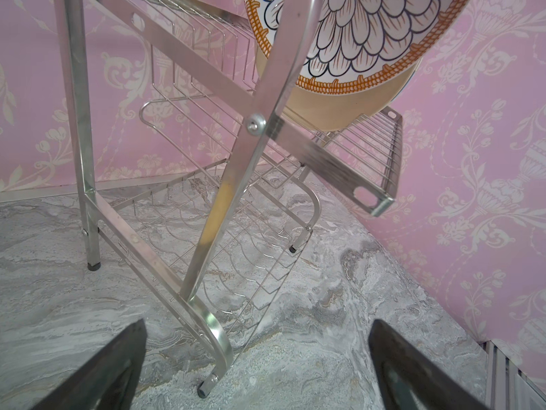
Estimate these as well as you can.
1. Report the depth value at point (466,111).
61.6 cm
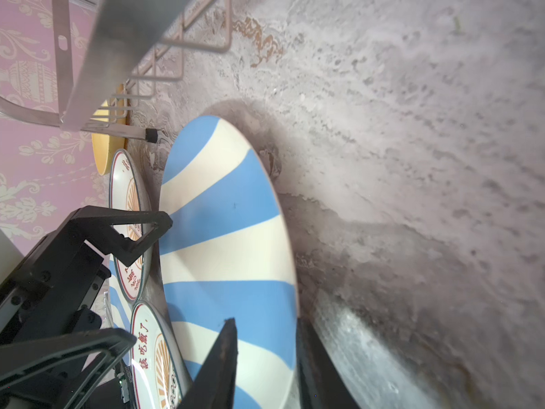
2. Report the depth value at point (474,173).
7.1 cm
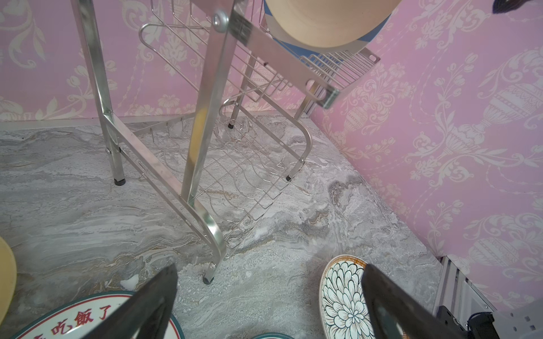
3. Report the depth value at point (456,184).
58.7 cm
